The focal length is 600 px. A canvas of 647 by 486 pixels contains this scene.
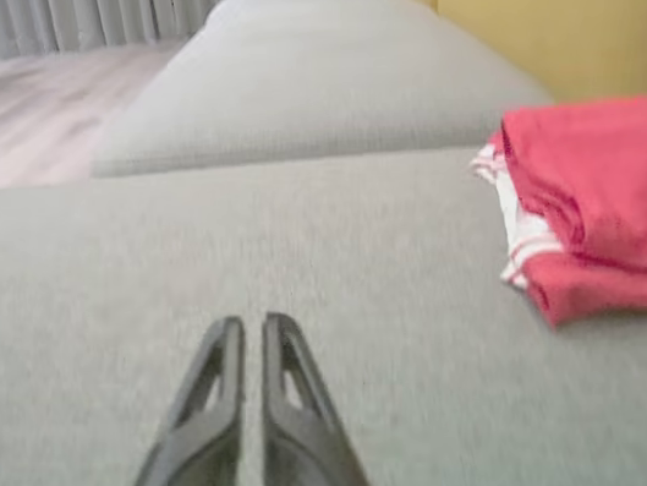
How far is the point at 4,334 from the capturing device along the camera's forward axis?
264 millimetres

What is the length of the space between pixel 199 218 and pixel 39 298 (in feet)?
0.354

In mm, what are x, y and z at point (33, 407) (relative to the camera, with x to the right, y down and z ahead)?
(-115, 65, 223)

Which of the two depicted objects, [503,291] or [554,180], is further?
[554,180]

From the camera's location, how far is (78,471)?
0.197 m

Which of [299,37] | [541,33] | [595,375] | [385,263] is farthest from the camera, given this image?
[299,37]

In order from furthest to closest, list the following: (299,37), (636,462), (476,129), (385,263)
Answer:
(299,37)
(476,129)
(385,263)
(636,462)

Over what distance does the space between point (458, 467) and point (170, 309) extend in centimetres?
14.3

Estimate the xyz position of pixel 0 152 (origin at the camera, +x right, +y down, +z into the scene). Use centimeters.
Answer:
(-103.8, -29.6, 184.9)

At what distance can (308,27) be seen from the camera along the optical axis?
1.058m

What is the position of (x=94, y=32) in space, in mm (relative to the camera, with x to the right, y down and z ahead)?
(-1371, -1264, 3554)

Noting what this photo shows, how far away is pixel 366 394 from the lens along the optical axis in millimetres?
223

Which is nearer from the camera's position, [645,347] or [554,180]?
[645,347]

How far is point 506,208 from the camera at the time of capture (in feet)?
1.135

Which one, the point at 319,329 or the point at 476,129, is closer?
the point at 319,329

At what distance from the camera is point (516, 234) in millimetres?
297

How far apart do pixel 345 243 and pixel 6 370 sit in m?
0.175

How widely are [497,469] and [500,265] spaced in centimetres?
12.1

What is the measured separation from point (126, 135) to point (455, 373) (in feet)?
1.828

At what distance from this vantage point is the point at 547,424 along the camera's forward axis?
21.1cm

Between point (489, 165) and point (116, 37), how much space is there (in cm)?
363.4

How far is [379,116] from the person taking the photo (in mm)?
656

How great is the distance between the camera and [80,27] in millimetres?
3536
